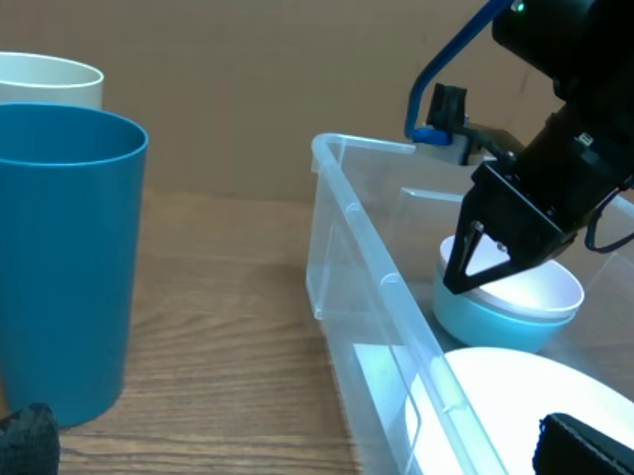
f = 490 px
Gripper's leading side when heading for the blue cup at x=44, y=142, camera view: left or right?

left

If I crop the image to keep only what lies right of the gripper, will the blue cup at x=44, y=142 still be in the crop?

no

